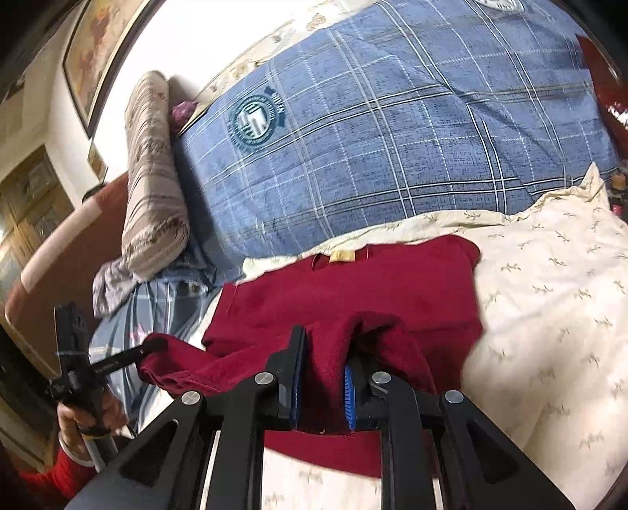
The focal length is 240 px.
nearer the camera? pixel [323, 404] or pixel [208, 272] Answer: Pixel [323, 404]
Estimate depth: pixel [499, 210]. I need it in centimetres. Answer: 28.4 cm
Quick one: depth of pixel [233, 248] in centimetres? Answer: 56.5 cm
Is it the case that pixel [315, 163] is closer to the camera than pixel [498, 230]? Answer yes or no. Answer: No
